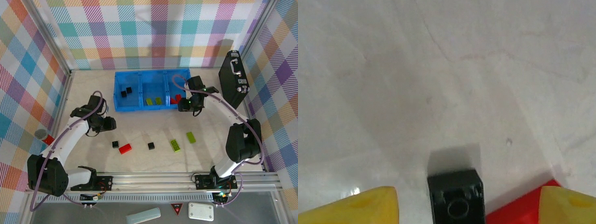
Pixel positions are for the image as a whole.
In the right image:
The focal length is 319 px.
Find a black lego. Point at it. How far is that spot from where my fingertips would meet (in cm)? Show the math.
Where the fingertips would meet: pixel (468, 203), depth ~ 9.3 cm
Black lego: pixel (455, 203), depth ~ 18.9 cm
Forward = object depth - fingertip depth = 18.9 - 9.3 = 9.6 cm
Right of the fingertips ~ -0.7 cm
Down from the fingertips ~ 3.6 cm
Total distance = sqrt(forward**2 + right**2 + down**2) = sqrt(9.6**2 + (-0.7)**2 + 3.6**2) = 10.3 cm
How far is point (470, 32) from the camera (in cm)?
19.2
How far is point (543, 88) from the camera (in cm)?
21.0
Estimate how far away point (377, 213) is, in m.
0.073
